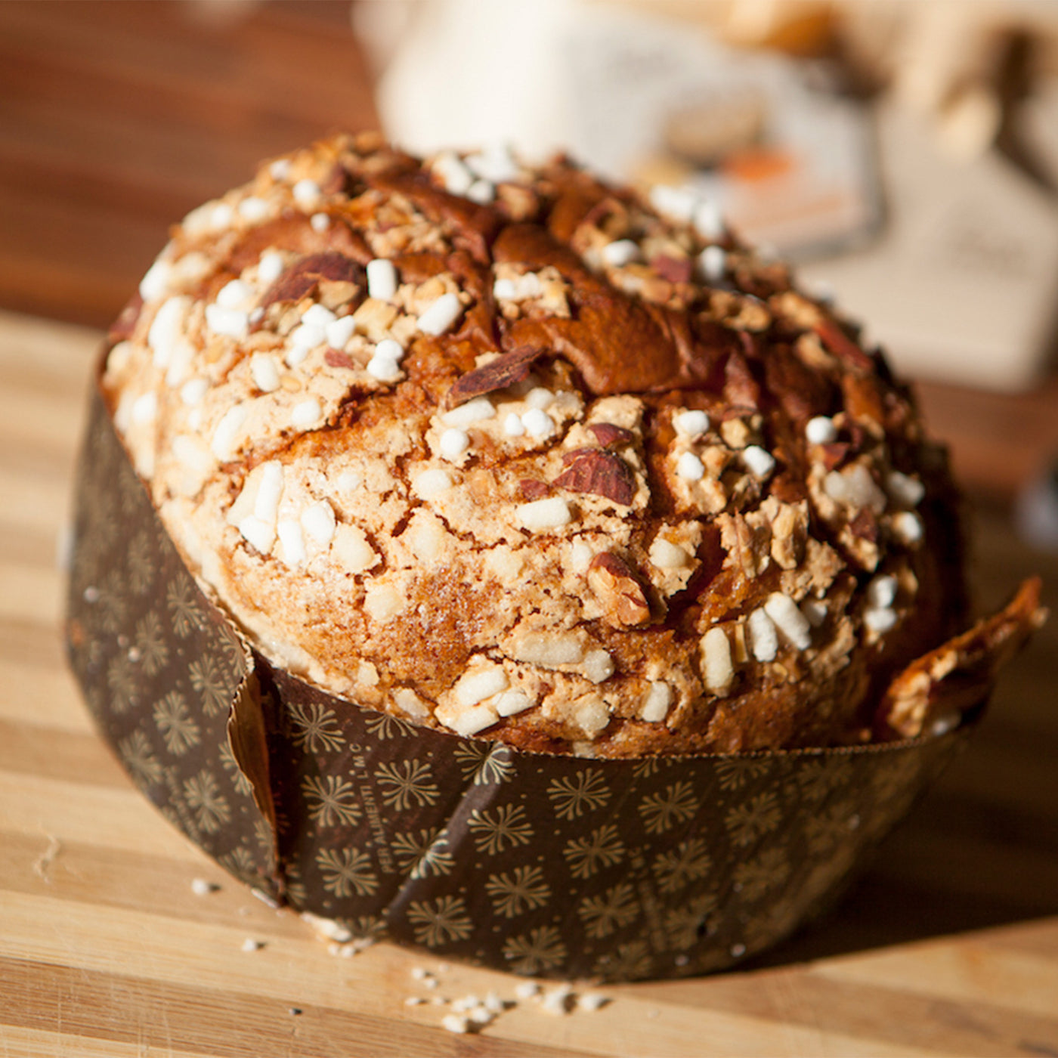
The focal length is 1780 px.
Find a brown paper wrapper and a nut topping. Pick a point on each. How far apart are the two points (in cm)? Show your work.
Brown paper wrapper: pixel (449, 793), depth: about 36.0 cm
Nut topping: pixel (618, 590), depth: about 35.2 cm
Difference across the image: about 5.3 cm
Depth difference = 36.0 - 35.2 = 0.8 cm
Total distance = sqrt(difference across the image^2 + depth difference^2) = sqrt(5.3^2 + 0.8^2) = 5.4 cm
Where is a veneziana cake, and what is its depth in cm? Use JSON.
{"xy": [518, 565], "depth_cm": 35.2}
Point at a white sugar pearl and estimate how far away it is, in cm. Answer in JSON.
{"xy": [716, 659], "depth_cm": 36.0}
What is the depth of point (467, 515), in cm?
35.3
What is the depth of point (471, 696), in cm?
35.4
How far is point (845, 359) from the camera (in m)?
0.41
